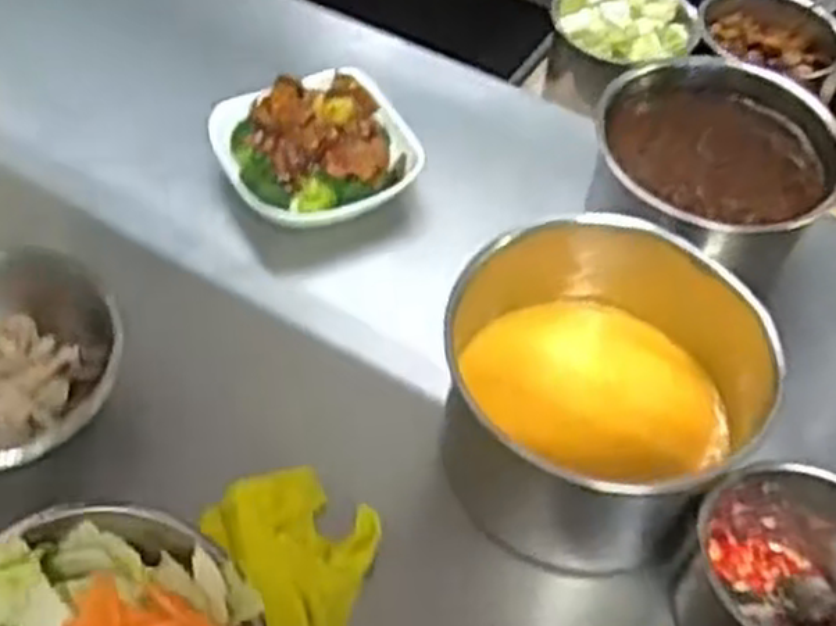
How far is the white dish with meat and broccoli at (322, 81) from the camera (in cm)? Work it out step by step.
Opposite edges: (226, 177), (407, 124)
True span ≈ 15.4 cm
Span in pixels = √((407 - 226)² + (177 - 124)²) = 189 px
Focal length ≈ 1070 px
Depth = focal length · true span / span in pixels = 1070 · 15.4 / 189 = 87.2 cm
